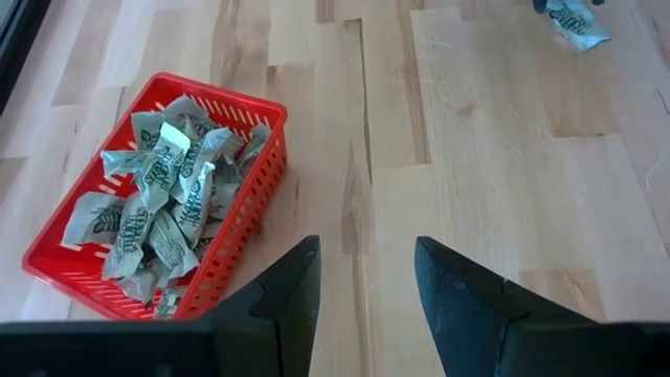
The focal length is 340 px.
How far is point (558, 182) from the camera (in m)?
0.226
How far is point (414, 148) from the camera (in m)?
0.252
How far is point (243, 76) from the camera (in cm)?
30.3
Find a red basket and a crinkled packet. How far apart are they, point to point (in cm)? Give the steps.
Red basket: at (66, 265), depth: about 21.2 cm
Crinkled packet: at (94, 223), depth: about 21.1 cm
Difference across the image: about 3.3 cm
Depth difference = 21.2 - 21.1 = 0.1 cm
Total distance = sqrt(difference across the image^2 + depth difference^2) = sqrt(3.3^2 + 0.1^2) = 3.3 cm
